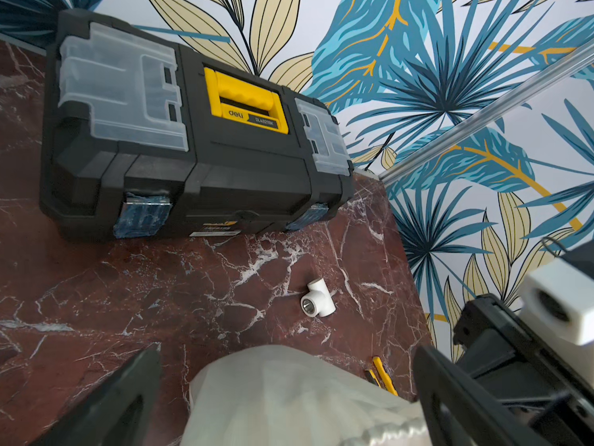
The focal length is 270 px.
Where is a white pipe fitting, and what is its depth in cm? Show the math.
Position in the image: (316, 302)
Opposite edges: (301, 305), (330, 294)
Apparent size = √((330 - 301)² + (305 - 294)²) = 31 px
Physical size ≈ 6.0 cm
Depth = focal length · physical size / apparent size = 270 · 6.0 / 31 = 52.3 cm
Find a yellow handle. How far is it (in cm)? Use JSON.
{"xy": [377, 360], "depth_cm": 55.9}
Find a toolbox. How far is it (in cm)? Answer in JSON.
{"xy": [184, 149], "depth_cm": 27.0}
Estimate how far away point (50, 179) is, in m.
0.246
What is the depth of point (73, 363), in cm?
29.2
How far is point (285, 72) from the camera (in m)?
0.540
